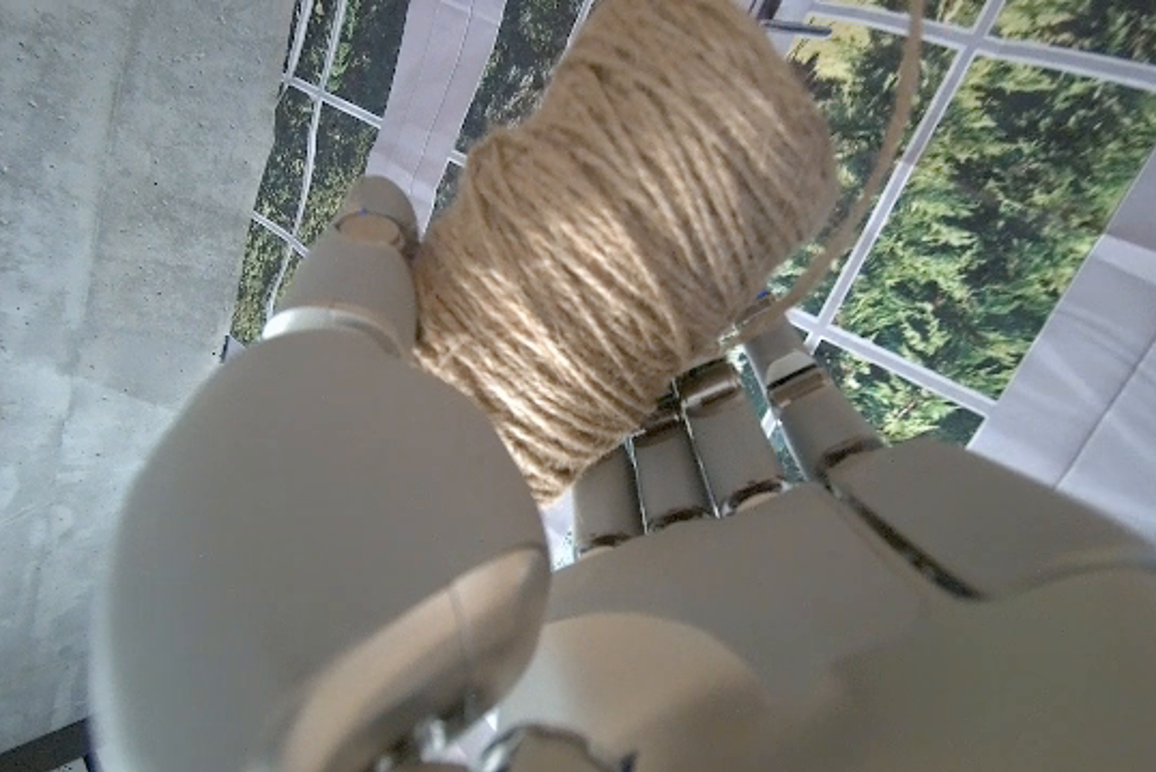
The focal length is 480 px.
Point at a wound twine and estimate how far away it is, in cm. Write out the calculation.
Position in the image: (634, 207)
Edges: (499, 132), (726, 330)
Apparent size = sqrt((726 - 499)^2 + (330 - 132)^2) = 301 px
Real size: about 5.8 cm
Distance = focal length * real size / apparent size = 480 * 5.8 / 301 = 9.2 cm
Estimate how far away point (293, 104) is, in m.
0.714
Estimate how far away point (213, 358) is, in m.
0.909
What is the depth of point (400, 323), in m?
0.082
